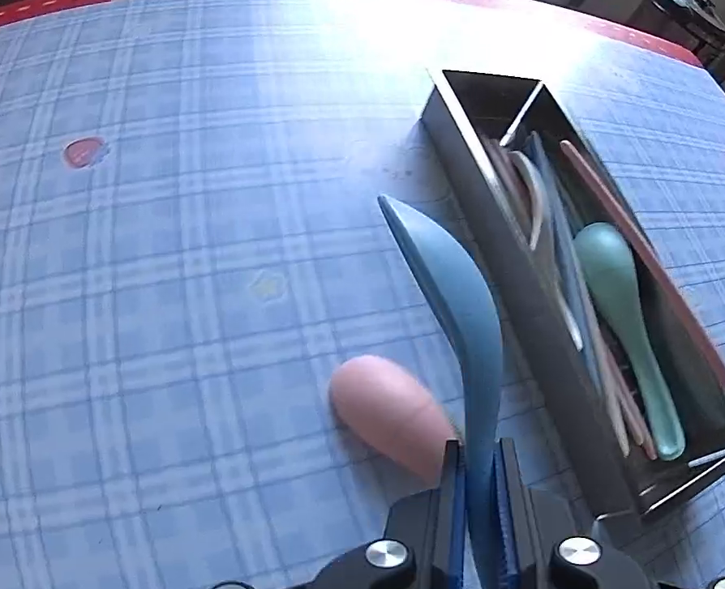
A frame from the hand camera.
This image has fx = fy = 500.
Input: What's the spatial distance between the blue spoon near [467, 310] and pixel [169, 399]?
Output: 0.149 m.
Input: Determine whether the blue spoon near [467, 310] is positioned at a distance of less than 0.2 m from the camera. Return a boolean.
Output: True
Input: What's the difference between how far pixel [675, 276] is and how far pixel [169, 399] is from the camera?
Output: 0.108 m.
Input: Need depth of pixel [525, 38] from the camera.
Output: 0.427 m.
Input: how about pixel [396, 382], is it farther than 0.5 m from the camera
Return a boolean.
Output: False
